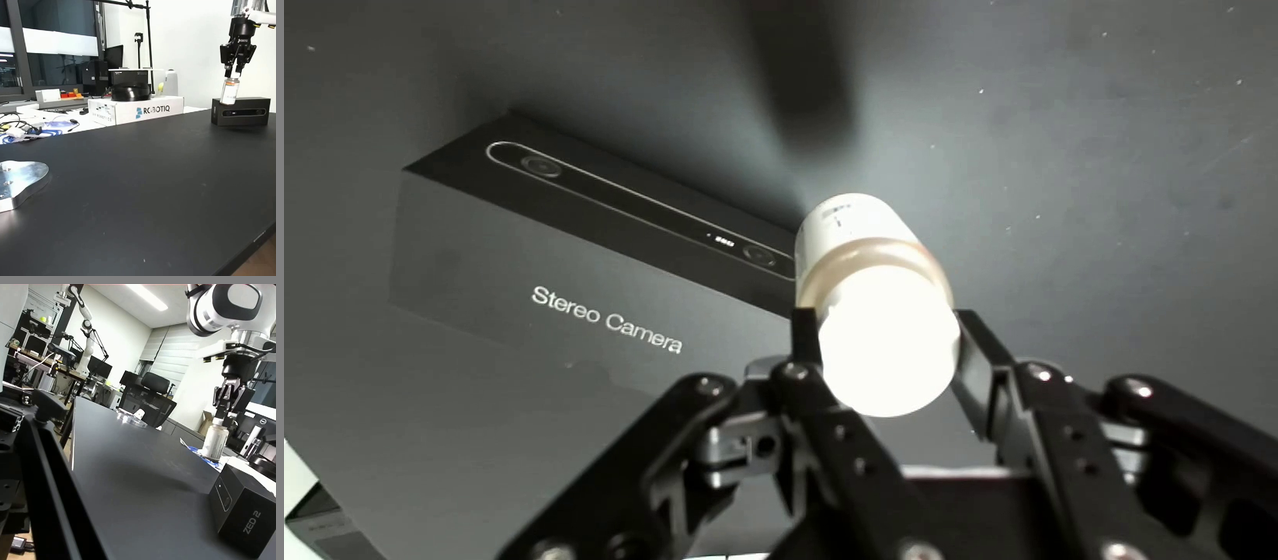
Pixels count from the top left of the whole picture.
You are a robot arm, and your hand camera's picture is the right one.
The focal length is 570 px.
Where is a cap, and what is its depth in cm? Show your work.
Location: (889, 349)
Edge pixels: (889, 265), (889, 416)
Span in the image = 416 - 265 = 151 px
Actual span: about 4.4 cm
Distance = focal length * actual span / span in the image = 570 * 4.4 / 151 = 16.6 cm
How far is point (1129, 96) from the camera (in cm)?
31.6
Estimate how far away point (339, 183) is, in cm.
35.1
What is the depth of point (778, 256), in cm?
32.4
